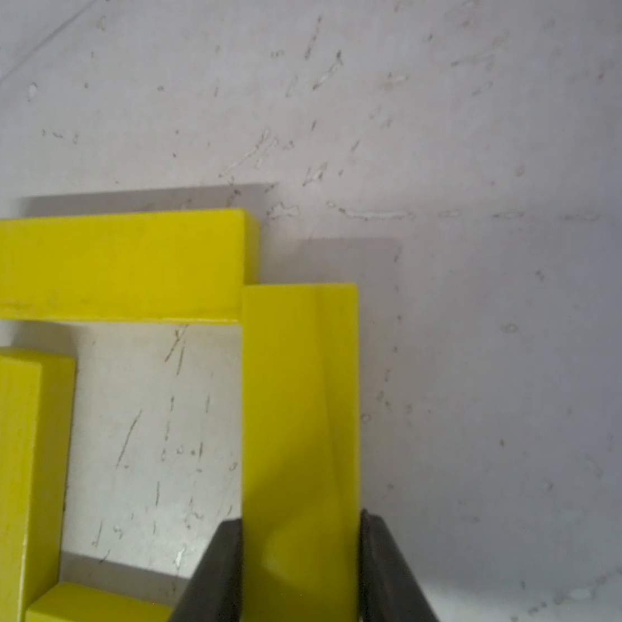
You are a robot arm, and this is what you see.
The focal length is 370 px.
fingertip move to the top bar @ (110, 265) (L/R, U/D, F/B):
5.5 centimeters left, 5.5 centimeters up, 4.0 centimeters forward
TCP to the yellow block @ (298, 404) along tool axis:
0.7 centimeters
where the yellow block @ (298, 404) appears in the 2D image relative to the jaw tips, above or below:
above
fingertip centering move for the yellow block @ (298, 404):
0.1 centimeters left, 3.5 centimeters up
